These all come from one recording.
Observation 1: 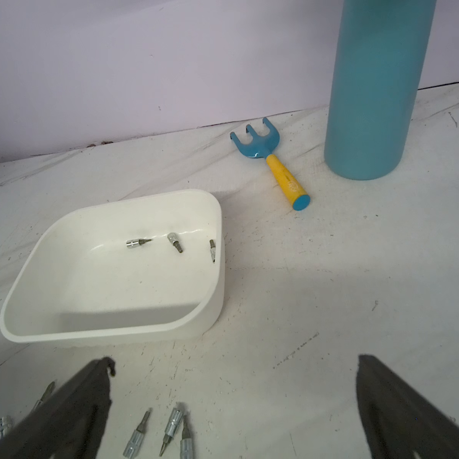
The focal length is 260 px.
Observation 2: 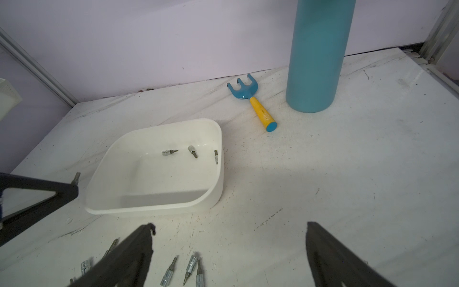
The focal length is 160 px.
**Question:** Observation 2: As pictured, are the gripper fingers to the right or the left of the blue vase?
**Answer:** left

